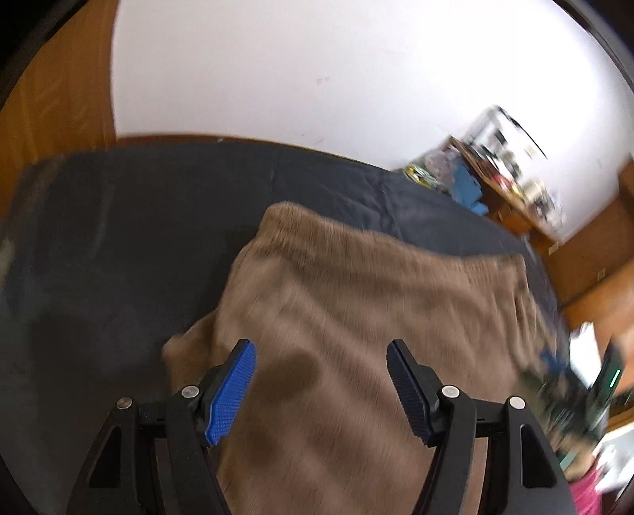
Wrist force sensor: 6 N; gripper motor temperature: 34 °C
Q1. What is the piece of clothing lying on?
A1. It is lying on a large surface covered with a dark sheet.

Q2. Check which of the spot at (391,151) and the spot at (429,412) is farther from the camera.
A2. The spot at (391,151) sits farther back.

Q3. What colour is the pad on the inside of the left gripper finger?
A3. Blue

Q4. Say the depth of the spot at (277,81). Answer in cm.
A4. It's roughly 99.2 cm from the lens.

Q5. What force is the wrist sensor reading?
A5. 6 N

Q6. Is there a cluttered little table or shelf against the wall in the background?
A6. Yes, there is one with assorted items on it towards the right.

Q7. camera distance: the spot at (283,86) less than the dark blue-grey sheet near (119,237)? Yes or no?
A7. No

